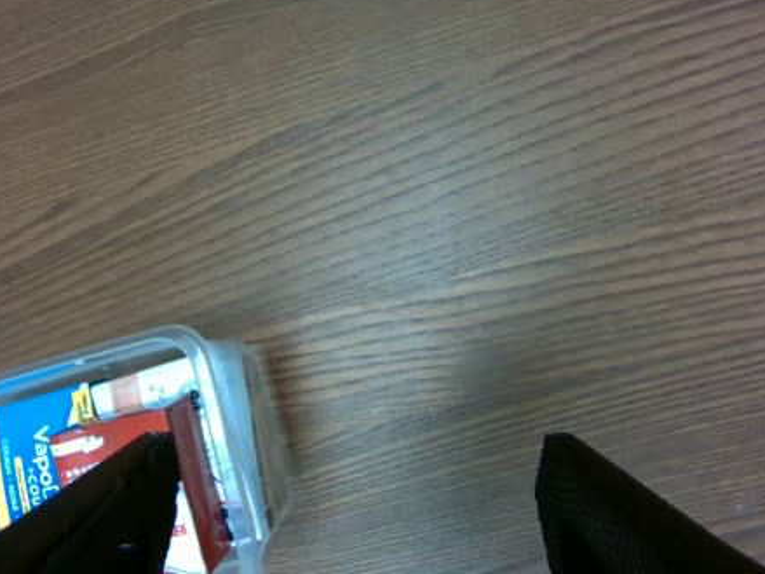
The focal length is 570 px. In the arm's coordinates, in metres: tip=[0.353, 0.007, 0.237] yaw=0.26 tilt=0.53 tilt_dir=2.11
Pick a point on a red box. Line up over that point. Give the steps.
Red box: pixel (201, 505)
Where the gripper would land: (416, 349)
Error right in the image ≈ -0.105 m
Error up in the image ≈ -0.075 m
Image right, in the arm's axes = (cos(yaw), sin(yaw)) = (cos(0.26), sin(0.26)) = (0.966, 0.257)
Image up, in the arm's axes = (-sin(yaw), cos(yaw)) = (-0.257, 0.966)
Move = error right × image right + error up × image up = -0.105 × (0.966, 0.257) + (-0.075) × (-0.257, 0.966) = (-0.082, -0.099) m
New position = tip + move = (0.353, 0.007) + (-0.082, -0.099) = (0.271, -0.092) m
Length of the move = √((-0.082)² + (-0.099)²) = 0.129 m
Lined up to begin with (within 0.02 m)? 0.129 ≥ 0.02, so no
